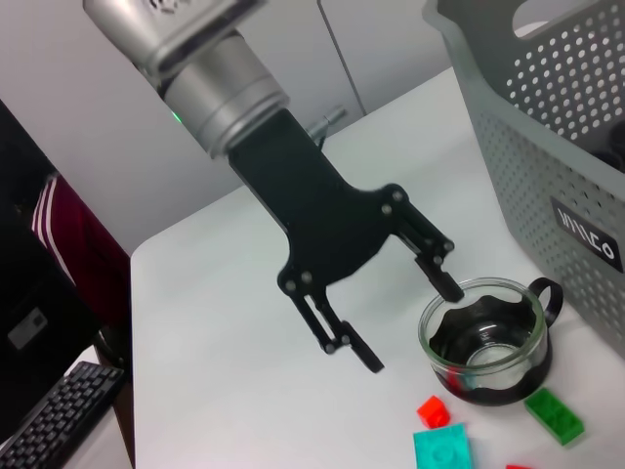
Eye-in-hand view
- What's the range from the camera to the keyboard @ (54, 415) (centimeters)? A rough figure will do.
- 84 cm
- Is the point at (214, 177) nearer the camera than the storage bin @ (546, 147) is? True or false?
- false
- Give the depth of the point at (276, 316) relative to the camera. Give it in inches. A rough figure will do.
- 20 in
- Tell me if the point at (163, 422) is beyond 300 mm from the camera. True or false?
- true
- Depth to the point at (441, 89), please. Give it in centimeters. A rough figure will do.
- 71 cm
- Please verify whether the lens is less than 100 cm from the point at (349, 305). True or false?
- true
